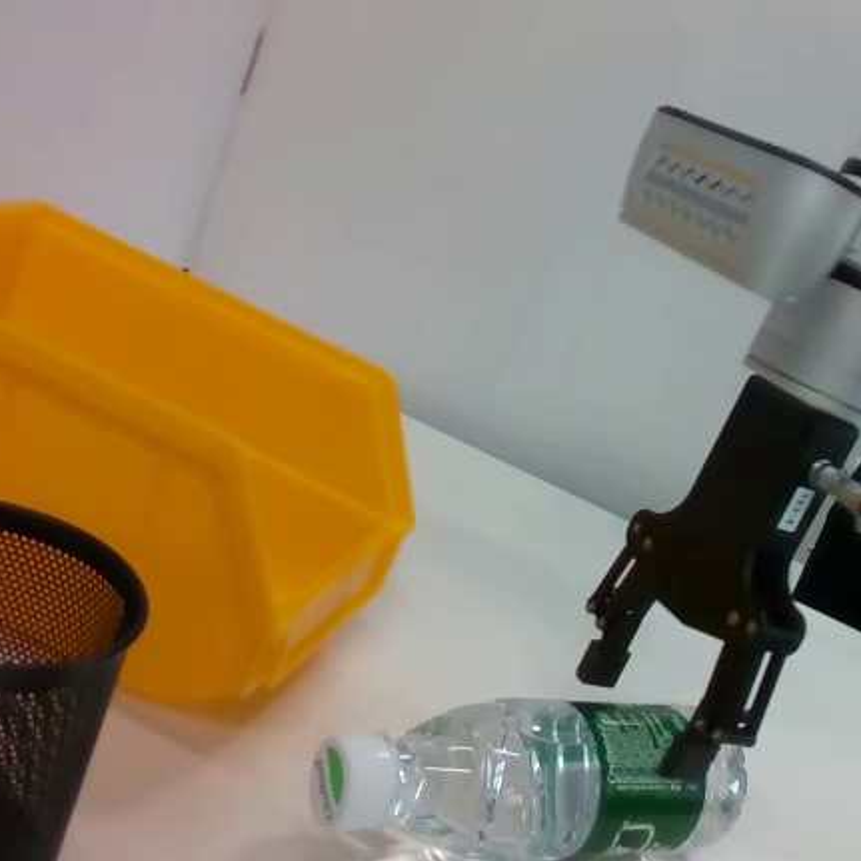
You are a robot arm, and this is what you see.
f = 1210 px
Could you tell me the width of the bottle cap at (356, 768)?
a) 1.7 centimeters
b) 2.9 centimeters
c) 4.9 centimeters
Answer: b
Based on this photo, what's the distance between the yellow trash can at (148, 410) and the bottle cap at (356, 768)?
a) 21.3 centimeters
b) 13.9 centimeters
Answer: b
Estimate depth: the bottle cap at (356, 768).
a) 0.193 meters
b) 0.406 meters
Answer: b
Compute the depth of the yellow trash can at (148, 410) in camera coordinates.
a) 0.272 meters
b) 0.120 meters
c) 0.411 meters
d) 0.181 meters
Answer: c
